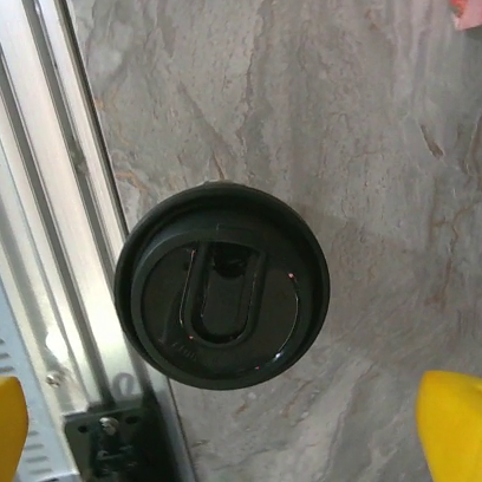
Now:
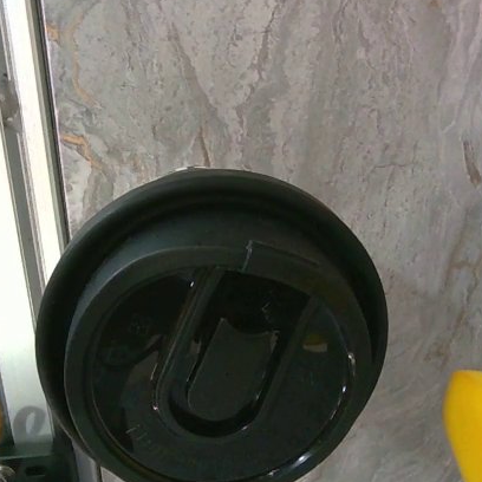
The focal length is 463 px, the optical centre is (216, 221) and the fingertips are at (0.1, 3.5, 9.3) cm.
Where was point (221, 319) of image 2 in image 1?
[212, 271]
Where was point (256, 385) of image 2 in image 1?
[242, 309]
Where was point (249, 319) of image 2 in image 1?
[230, 269]
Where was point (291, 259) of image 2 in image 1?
[242, 231]
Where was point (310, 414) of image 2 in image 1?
[280, 324]
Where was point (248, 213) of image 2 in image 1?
[221, 209]
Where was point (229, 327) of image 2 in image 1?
[217, 275]
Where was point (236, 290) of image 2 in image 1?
[219, 253]
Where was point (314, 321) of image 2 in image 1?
[267, 266]
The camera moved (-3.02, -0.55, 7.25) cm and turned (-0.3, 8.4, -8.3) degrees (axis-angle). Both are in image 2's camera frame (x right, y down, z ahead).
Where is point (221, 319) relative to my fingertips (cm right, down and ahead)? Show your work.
In image 1: (212, 271)
Lens distortion: small
With the camera's turn undone = (212, 271) rotated by (0.3, -8.4, 8.3) degrees = (137, 263)
Shift in x = 137 - 221 = -84 px
Pixels from centre = 137 - 216 = -79 px
Depth = (focal length * move right - pixels from centre * move ahead) / shift = (463 * (-3.02) - (-79) * 7.25) / (-84) = (-1398.26 - (-572.75)) / (-84) = -825.51 / (-84) = 9.8 cm
Right of the camera = (x - centre x) * depth / focal length = (221 - 216) * 9.8 / 463 = 0.1 cm
Down from the camera = (y - centre y) * depth / focal length = (319 - 221) * 9.8 / 463 = 2.1 cm
From the fingertips = (right, down, depth) - fingertips = (0.1, 2.1, 9.8) - (0.1, 3.5, 9.3) = (0.0, -1.4, 0.5) cm
Would closing now pinch that exact spot? maybe
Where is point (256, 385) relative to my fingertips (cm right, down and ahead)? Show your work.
In image 1: (242, 309)
Lens distortion: small
With the camera's turn undone = (242, 309) rotated by (0.3, -8.4, 8.3) degrees = (161, 305)
Shift in x = 161 - 256 = -95 px
Pixels from centre = 161 - 216 = -55 px
Depth = (focal length * move right - pixels from centre * move ahead) / shift = (463 * (-3.02) - (-55) * 7.25) / (-95) = (-1398.26 - (-398.75)) / (-95) = -999.51 / (-95) = 10.5 cm
Right of the camera = (x - centre x) * depth / focal length = (256 - 216) * 10.5 / 463 = 0.9 cm
Down from the camera = (y - centre y) * depth / focal length = (385 - 221) * 10.5 / 463 = 3.7 cm
From the fingertips = (right, down, depth) - fingertips = (0.9, 3.7, 10.5) - (0.1, 3.5, 9.3) = (0.8, 0.2, 1.2) cm
Would closing now pinch that exact spot? maybe
